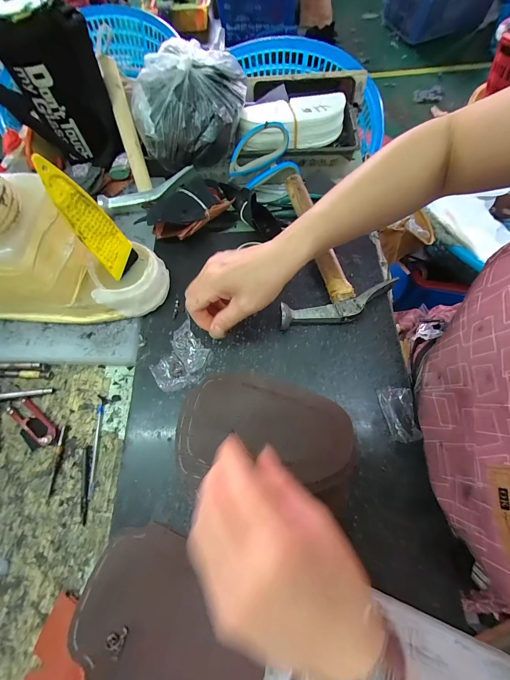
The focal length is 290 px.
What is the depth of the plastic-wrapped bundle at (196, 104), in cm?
39.0
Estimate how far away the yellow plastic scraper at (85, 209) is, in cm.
29.2
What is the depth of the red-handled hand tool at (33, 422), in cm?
32.9
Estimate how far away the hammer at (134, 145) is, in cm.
41.9
